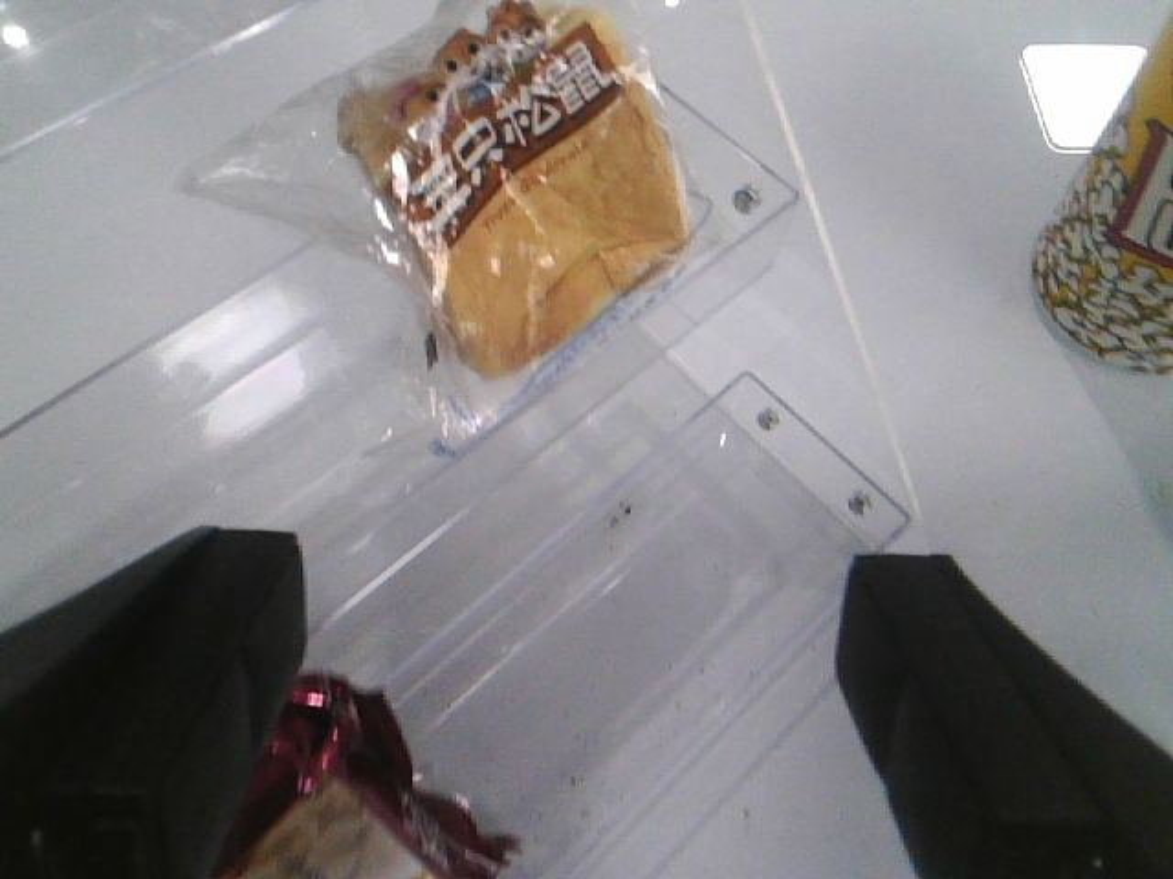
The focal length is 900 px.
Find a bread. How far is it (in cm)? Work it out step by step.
Pixel: (539, 229)
Endpoints: (465, 59), (603, 309)
Span in the image = sqrt((603 - 465)^2 + (309 - 59)^2) = 286 px
True span ≈ 7.1 cm
Depth = focal length * true span / span in the image = 900 * 7.1 / 286 = 22.3 cm
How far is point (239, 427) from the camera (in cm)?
35.8
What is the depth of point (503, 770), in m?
0.298
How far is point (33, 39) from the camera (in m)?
0.472
